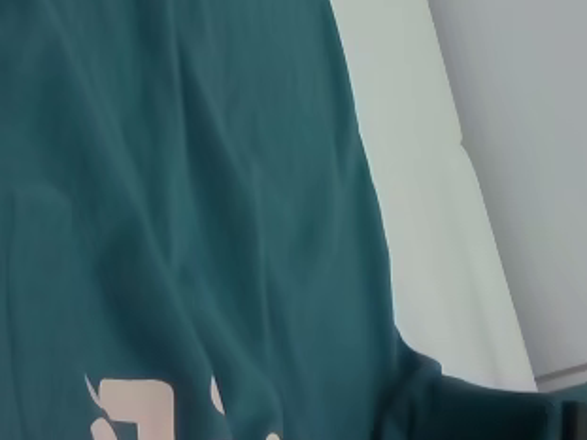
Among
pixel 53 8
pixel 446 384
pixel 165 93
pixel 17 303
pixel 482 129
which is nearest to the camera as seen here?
pixel 17 303

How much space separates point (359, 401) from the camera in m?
0.487

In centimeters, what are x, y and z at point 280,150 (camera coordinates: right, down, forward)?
(-0.6, -3.1, 51.3)

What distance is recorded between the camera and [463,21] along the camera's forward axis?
39.55 inches

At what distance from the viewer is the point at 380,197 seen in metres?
0.655

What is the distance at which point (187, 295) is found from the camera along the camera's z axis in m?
0.373

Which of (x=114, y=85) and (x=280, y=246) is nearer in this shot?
(x=114, y=85)

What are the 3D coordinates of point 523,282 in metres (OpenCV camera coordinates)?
(0.187, 0.050, 0.936)

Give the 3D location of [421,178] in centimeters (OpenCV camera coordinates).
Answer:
(8.6, -2.8, 76.6)

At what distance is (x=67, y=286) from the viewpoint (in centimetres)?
30.5

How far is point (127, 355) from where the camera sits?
33.6 centimetres

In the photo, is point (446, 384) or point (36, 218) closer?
point (36, 218)

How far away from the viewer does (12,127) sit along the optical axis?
0.312 m

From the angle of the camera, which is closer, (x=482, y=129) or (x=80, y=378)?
(x=80, y=378)

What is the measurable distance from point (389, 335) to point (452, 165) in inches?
14.45

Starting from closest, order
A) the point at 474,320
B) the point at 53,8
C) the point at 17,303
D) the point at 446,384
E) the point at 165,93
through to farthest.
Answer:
the point at 17,303
the point at 53,8
the point at 165,93
the point at 446,384
the point at 474,320

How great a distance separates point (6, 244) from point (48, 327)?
0.025 meters

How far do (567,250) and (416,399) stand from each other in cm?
45.2

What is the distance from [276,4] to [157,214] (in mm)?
229

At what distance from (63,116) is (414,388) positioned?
0.796 feet

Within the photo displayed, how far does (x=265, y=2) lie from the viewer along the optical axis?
1.848 feet

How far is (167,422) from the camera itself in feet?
1.119

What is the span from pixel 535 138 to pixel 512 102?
0.038m
